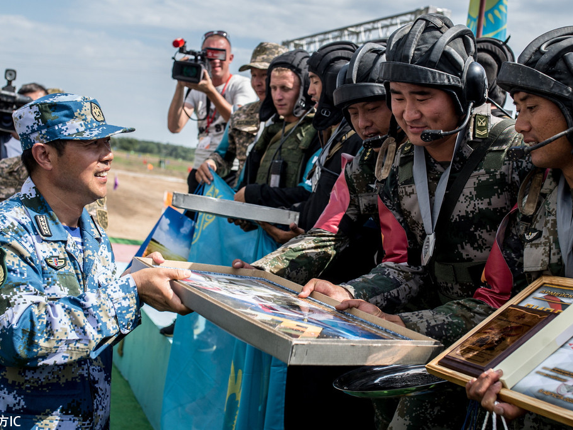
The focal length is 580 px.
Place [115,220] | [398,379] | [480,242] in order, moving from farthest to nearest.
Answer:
[115,220] > [480,242] > [398,379]

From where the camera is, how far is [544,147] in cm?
200

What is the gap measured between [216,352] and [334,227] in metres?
1.35

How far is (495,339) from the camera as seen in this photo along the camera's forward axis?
171cm

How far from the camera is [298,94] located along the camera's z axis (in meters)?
4.24

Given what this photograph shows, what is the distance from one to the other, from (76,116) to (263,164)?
1.91 meters

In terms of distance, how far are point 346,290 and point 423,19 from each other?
4.07 feet

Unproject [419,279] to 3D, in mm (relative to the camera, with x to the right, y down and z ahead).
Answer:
(615, 300, 2704)

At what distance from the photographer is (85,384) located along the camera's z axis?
2361 millimetres

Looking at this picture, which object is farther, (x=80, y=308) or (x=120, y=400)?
(x=120, y=400)

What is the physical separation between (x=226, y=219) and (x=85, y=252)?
1.73 metres

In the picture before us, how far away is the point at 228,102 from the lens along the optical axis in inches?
225

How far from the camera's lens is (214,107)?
5.80 m

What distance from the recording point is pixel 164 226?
465 cm

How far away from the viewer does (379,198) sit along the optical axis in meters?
2.88

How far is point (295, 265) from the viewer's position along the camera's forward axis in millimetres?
2981

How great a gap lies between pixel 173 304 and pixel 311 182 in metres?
1.80

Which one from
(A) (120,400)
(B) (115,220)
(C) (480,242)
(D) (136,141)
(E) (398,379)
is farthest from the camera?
(D) (136,141)

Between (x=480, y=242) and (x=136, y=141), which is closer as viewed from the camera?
(x=480, y=242)

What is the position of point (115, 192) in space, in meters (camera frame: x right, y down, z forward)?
(-7.22, -0.93, 24.51)

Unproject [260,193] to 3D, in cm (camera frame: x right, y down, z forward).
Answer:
(-18, -14, 389)

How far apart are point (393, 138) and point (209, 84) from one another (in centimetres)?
280

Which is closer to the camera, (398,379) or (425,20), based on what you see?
(398,379)
